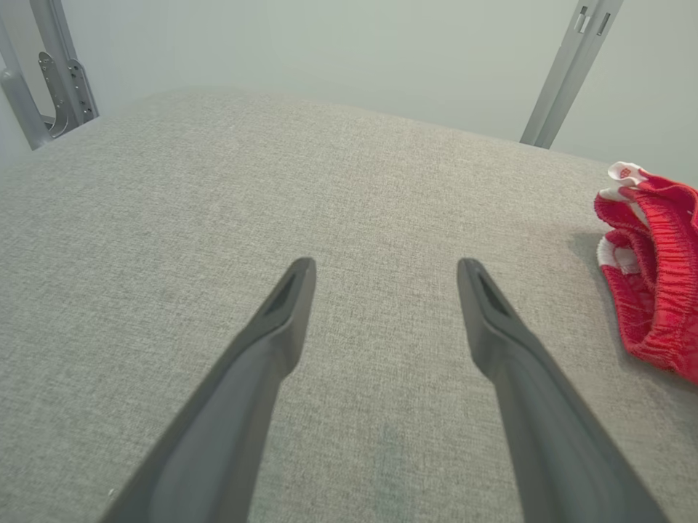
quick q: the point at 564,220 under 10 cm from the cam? no
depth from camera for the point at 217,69 73.6 cm or so.
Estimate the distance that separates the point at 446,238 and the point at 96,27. Estimated: 89.5 cm.
